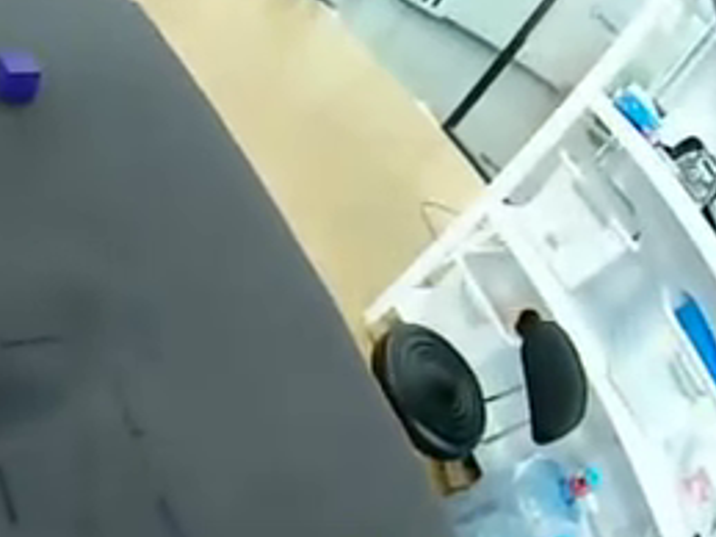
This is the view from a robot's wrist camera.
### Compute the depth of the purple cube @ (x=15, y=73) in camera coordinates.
15.7 inches.

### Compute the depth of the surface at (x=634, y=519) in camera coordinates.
53.9 inches.

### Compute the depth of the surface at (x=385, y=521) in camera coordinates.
14.9 inches.

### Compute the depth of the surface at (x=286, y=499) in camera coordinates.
13.3 inches.

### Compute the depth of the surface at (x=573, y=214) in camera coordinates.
54.2 inches.

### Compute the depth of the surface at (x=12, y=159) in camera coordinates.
14.7 inches.

